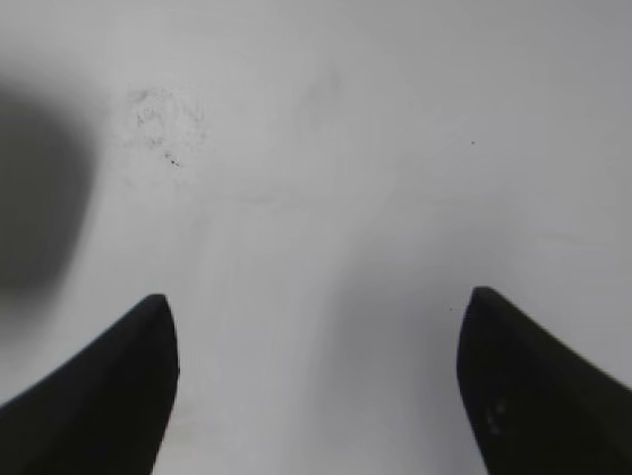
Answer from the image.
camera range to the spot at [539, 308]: 15 in
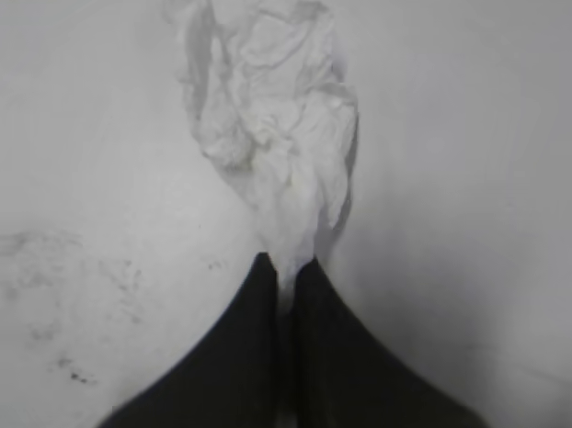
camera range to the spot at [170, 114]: 5 in
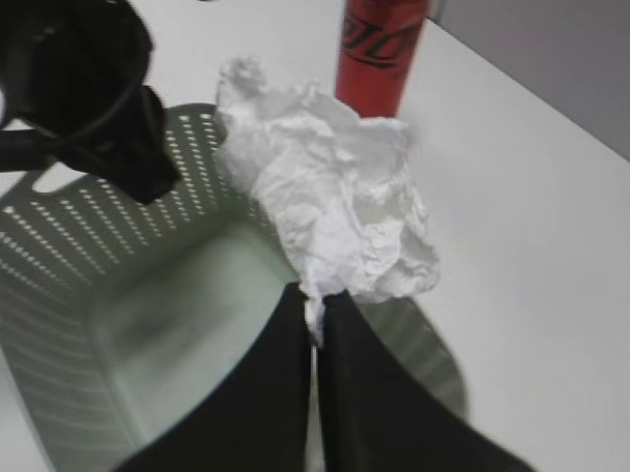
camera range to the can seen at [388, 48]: 12 in
